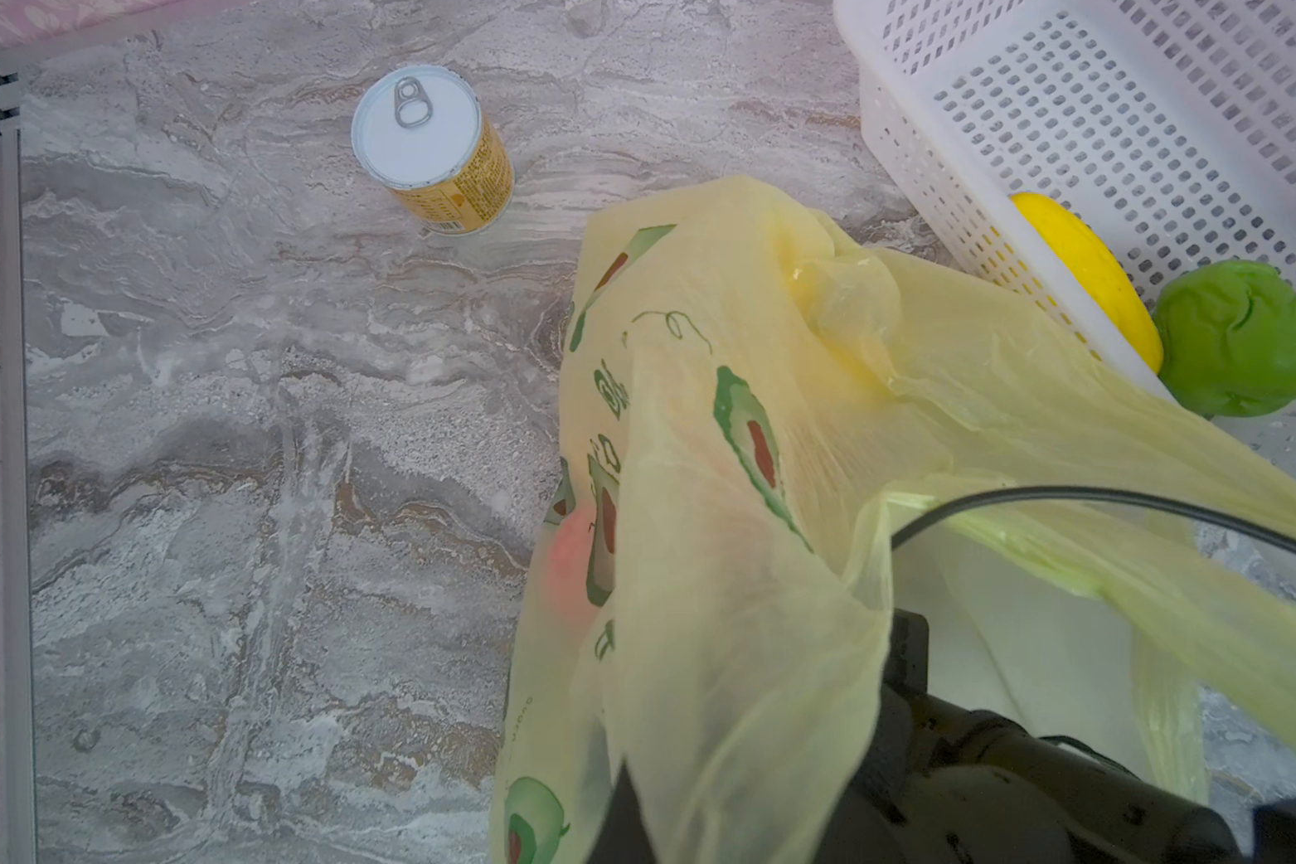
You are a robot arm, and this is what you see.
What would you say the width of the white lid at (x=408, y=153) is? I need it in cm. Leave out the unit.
7.4
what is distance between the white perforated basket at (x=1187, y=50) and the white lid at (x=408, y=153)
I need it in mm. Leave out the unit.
499
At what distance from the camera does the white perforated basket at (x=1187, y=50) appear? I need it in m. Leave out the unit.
0.368
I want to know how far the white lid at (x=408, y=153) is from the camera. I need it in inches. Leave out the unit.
12.6
